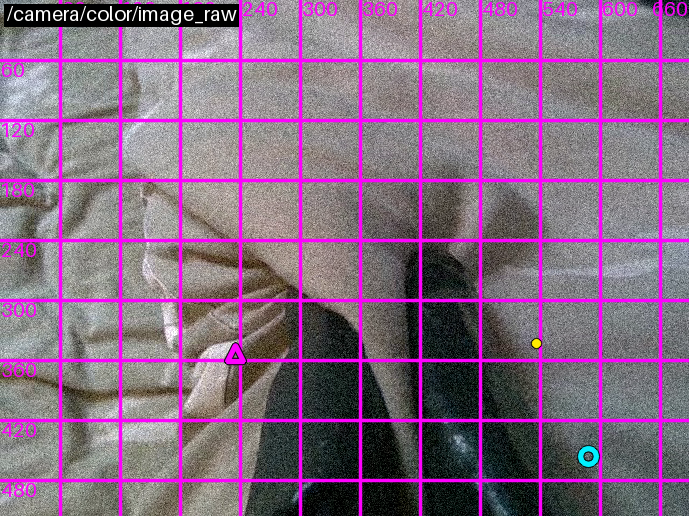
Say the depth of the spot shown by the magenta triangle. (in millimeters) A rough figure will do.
106 millimetres.
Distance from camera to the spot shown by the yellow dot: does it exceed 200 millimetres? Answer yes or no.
No.
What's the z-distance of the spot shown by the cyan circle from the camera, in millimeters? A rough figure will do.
79 millimetres.
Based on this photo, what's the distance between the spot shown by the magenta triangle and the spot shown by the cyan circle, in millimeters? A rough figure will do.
78 millimetres.
